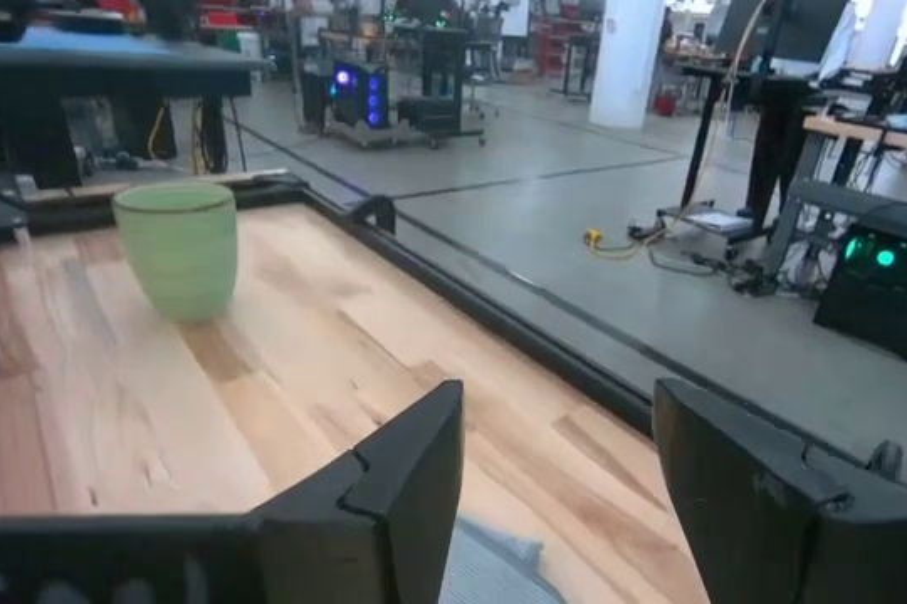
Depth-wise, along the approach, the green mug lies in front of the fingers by 31.9 cm.
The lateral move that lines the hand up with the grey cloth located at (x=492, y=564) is 1.8 cm to the left.
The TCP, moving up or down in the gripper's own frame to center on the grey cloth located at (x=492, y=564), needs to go 16.0 cm down.
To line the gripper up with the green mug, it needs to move 26.8 cm to the left.
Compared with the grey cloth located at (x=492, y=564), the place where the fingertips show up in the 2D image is higher.
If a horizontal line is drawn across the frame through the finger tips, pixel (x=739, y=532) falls below it.
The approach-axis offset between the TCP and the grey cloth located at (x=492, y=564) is 11.1 cm.
